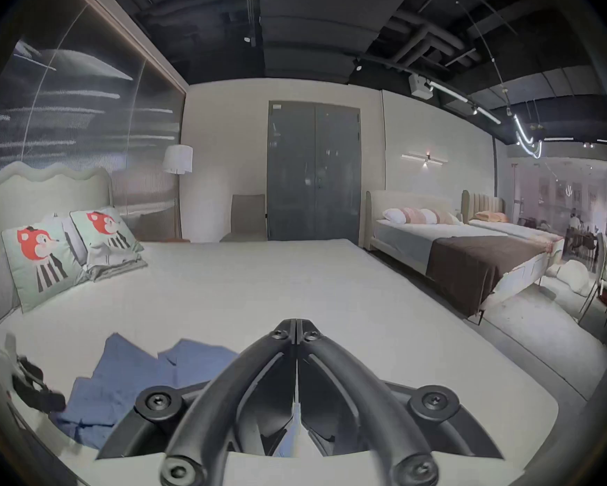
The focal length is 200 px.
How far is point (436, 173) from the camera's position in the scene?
299.8cm

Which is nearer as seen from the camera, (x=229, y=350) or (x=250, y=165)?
(x=229, y=350)

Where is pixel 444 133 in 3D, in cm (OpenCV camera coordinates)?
(278.0, -211.8, 284.4)

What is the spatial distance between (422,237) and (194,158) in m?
3.137

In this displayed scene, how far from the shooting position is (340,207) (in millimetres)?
2973

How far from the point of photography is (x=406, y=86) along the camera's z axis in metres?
2.590

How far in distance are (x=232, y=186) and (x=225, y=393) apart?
9.627 ft

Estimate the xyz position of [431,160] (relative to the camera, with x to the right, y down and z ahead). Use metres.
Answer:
(2.353, -1.482, 2.924)

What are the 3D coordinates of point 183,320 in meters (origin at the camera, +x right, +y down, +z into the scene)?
(-0.322, 0.211, 0.446)

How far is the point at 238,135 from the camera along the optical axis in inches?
99.18

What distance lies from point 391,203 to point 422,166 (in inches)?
42.30

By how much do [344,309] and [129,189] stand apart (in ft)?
7.209

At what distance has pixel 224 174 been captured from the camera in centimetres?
261.5

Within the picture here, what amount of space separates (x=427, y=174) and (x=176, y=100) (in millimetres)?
4334

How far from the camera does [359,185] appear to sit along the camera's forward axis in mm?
2922

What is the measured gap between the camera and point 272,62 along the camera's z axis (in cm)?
197.4

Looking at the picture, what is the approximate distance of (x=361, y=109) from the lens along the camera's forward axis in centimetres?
263.3

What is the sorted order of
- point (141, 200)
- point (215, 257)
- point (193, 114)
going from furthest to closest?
point (193, 114), point (141, 200), point (215, 257)

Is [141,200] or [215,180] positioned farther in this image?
[215,180]

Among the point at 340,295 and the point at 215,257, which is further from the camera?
the point at 215,257

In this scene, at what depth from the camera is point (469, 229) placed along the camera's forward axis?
211.6cm

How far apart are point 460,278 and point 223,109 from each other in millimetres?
3543

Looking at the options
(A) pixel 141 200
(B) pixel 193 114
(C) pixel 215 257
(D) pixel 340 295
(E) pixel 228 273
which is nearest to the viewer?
(D) pixel 340 295
